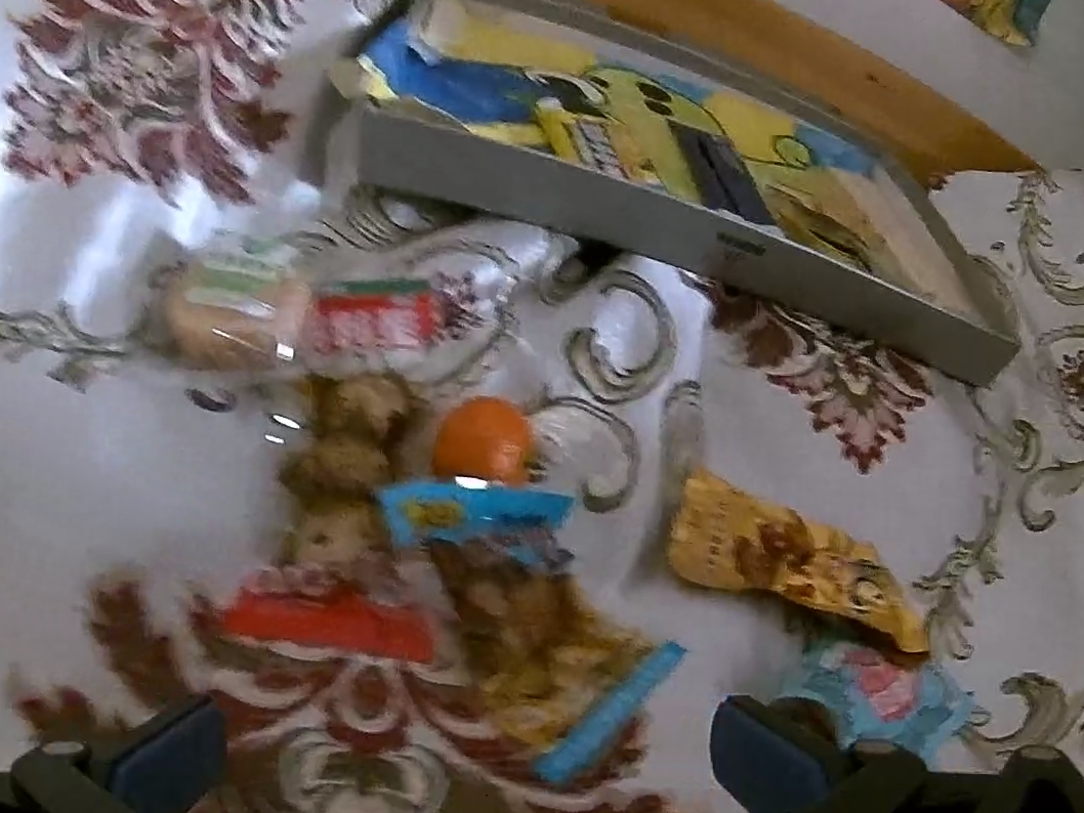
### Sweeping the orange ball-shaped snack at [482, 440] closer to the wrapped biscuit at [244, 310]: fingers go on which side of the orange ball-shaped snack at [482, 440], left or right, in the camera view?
right

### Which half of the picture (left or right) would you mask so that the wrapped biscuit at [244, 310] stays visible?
right

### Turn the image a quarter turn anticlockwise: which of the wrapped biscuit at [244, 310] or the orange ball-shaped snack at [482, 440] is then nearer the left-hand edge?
the wrapped biscuit

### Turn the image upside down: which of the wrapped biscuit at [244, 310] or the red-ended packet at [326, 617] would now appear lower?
the wrapped biscuit

